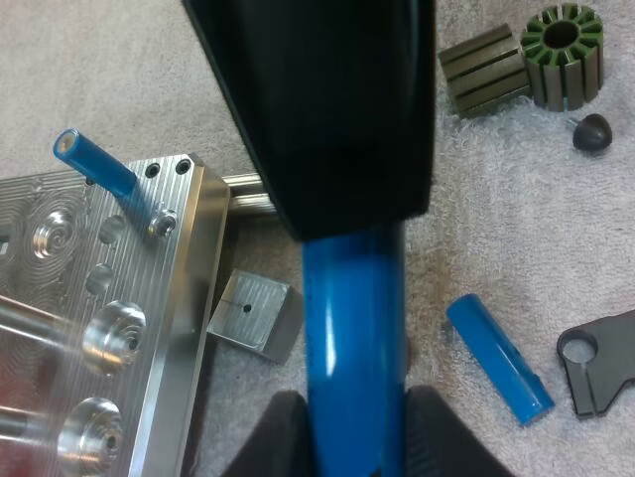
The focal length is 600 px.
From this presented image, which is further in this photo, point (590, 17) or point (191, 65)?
point (191, 65)

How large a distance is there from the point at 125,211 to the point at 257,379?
0.125 m

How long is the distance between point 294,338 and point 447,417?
0.266m

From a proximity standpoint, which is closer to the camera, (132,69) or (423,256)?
(423,256)

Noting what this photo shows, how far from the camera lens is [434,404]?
0.085 metres

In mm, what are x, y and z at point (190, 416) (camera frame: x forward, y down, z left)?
(325, 90, 75)

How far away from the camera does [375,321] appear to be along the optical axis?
8.8 centimetres

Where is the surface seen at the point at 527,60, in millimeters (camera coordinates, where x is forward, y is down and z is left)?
(314, -98, -102)

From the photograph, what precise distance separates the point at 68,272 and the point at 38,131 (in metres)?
0.218

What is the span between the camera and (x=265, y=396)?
0.339 m

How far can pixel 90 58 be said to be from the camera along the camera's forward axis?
526mm

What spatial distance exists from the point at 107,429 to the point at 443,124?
250 millimetres

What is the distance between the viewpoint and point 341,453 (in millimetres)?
91

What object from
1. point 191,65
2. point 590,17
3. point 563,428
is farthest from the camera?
point 191,65

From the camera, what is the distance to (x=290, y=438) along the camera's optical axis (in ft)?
0.275

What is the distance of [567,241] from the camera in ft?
1.007

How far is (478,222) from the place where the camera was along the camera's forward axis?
0.329 metres
